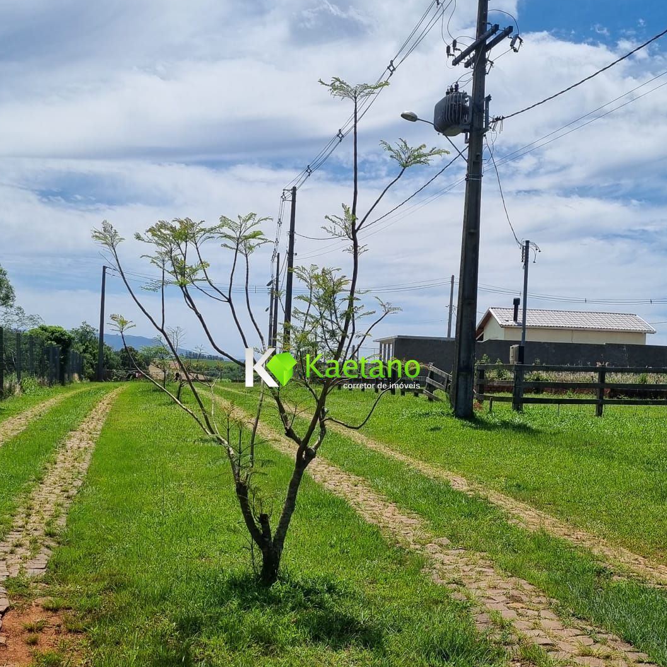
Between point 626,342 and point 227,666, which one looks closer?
point 227,666

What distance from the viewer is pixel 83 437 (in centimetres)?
1301

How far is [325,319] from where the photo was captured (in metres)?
4.62

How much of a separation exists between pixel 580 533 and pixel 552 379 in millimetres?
21890

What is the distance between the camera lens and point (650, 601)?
4697 millimetres

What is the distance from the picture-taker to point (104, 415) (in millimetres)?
17511

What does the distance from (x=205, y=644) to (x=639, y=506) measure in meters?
5.56

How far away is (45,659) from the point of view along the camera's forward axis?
144 inches

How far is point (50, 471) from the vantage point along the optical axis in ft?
30.5

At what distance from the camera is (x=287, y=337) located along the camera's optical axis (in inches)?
183

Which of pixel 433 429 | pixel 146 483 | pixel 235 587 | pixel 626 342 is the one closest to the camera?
pixel 235 587

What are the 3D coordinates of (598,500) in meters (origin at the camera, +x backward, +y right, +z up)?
(-7.96, 2.99, -1.88)

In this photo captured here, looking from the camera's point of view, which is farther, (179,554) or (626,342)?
(626,342)

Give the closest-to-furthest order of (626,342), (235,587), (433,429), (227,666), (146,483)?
(227,666) < (235,587) < (146,483) < (433,429) < (626,342)

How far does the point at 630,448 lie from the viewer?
423 inches

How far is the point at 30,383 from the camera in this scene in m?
25.0

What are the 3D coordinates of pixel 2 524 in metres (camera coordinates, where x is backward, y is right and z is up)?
(-6.38, -2.99, -1.72)

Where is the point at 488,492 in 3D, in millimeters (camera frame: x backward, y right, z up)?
(-8537, 1870, -1917)

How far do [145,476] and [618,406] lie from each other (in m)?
14.9

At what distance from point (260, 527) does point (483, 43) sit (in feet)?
41.6

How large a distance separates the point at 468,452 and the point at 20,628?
815 cm

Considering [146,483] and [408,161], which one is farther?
[146,483]

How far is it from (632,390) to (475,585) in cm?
1747
